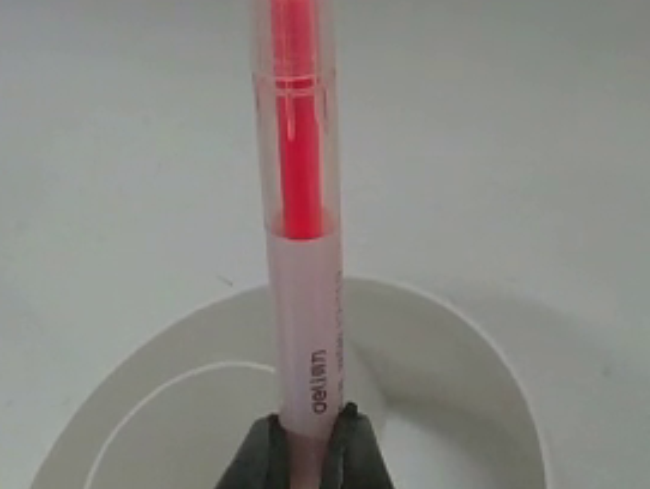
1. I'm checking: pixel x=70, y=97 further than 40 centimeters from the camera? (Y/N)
Y
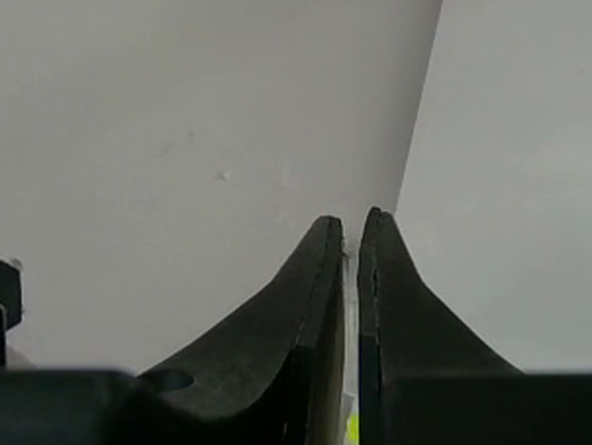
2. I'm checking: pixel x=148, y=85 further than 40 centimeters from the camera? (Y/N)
Y
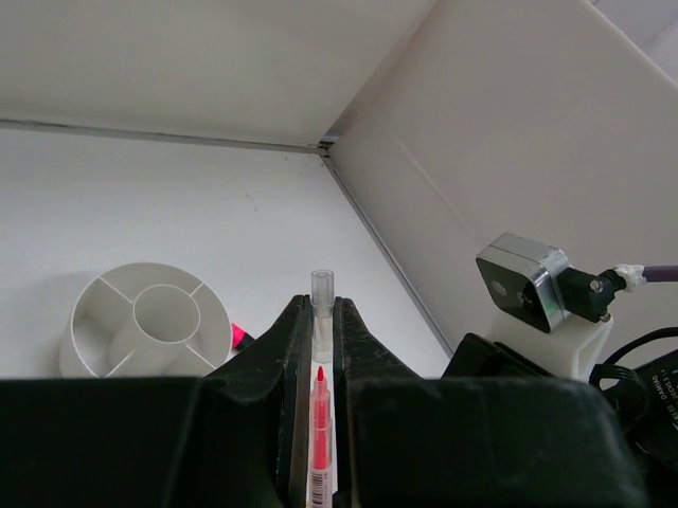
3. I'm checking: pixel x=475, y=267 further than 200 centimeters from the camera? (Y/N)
N
